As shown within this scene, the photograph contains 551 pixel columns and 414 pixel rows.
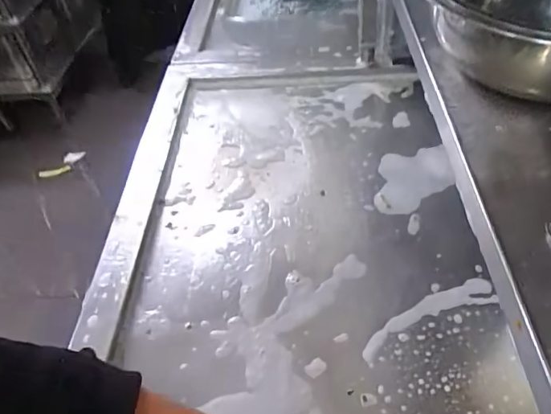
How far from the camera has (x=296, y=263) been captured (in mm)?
696

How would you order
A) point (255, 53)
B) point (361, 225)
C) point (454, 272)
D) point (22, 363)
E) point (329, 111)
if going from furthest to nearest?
point (255, 53) > point (329, 111) > point (361, 225) > point (454, 272) > point (22, 363)

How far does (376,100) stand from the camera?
3.185 feet

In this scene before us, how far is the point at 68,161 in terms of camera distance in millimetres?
2208

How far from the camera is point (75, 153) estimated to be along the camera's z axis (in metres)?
2.188

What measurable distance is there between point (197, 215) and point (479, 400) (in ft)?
1.558

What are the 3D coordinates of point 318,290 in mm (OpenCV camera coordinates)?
(60, 112, 657)

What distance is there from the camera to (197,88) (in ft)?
3.407

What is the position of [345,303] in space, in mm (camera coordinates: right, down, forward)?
(94, 127, 640)

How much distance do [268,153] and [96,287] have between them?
1.157 ft

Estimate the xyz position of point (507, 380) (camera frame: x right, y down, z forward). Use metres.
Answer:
(0.270, 0.202, 0.541)

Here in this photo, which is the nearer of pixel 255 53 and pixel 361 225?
pixel 361 225

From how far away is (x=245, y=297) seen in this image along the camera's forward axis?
25.97 inches

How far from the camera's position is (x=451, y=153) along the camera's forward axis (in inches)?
31.60

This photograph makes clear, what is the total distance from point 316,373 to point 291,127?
47.7cm

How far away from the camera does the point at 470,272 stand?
25.54 inches

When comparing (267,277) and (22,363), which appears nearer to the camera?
(22,363)

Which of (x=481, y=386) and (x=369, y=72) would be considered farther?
(x=369, y=72)

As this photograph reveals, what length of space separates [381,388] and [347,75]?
2.187ft

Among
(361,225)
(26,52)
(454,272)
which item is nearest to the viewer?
(454,272)

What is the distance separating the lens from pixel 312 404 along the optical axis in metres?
0.554

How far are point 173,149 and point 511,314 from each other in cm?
59.8

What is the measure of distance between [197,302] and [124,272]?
117mm
